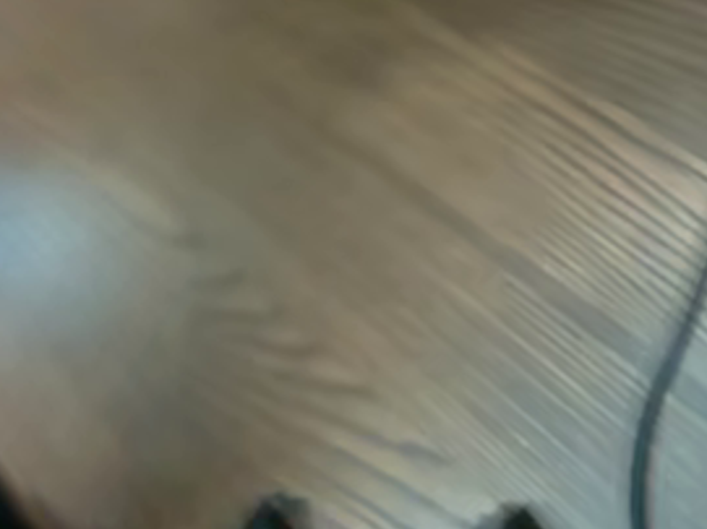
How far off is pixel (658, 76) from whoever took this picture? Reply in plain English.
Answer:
It's about 13.0 inches away.
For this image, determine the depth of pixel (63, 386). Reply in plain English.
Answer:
About 19.7 inches.
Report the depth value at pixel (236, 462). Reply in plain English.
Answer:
Roughly 16.9 inches.
